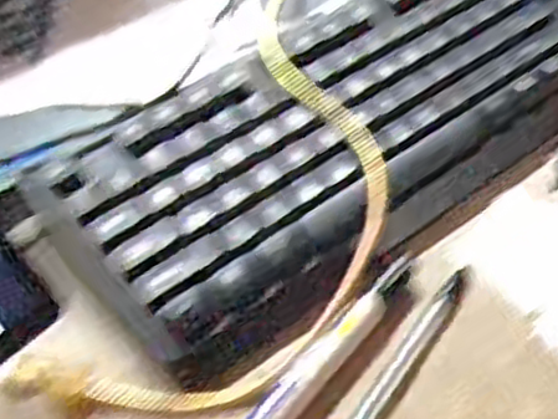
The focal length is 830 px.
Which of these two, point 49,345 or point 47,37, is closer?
point 49,345

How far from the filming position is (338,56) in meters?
0.44

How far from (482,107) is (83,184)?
0.651ft

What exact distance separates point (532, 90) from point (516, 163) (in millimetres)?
45

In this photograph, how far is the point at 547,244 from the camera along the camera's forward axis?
15.35 inches

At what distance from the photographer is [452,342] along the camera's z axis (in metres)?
0.36

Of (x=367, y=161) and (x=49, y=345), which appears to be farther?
(x=367, y=161)

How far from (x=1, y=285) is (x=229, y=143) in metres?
0.12

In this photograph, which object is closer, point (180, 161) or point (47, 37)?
point (180, 161)

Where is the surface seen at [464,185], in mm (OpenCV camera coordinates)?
(89, -11, 396)

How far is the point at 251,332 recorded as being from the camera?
1.180 feet

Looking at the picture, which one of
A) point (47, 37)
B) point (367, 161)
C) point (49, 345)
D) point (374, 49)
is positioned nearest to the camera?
point (49, 345)

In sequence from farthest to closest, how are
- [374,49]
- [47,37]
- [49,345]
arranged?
[47,37] > [374,49] > [49,345]

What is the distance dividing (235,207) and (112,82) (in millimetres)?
129

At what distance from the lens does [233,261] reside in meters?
0.37

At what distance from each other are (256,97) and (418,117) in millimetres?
82

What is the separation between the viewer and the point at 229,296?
0.36 metres

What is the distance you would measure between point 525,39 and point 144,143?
0.21 meters

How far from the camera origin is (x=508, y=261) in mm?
385

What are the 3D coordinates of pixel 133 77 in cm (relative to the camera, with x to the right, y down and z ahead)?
(-7.8, -7.2, 47.1)

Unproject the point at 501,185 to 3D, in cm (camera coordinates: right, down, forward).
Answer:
(11.0, -1.2, 40.5)

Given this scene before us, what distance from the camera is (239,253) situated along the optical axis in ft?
1.22

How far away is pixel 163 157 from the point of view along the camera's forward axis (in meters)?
0.41
